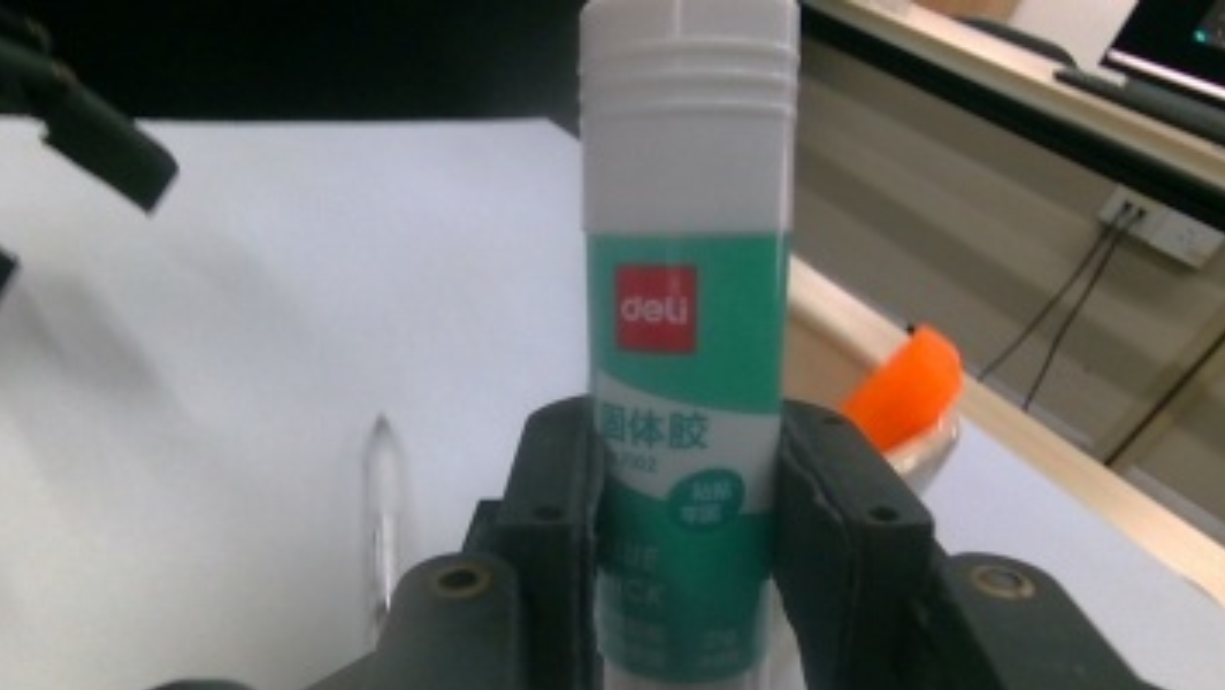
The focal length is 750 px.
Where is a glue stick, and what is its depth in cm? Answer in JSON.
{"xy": [684, 60], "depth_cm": 7.8}
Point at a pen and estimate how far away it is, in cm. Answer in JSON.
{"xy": [381, 453], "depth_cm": 27.5}
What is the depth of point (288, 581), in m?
0.231
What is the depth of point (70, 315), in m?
0.296
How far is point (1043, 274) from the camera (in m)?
1.337
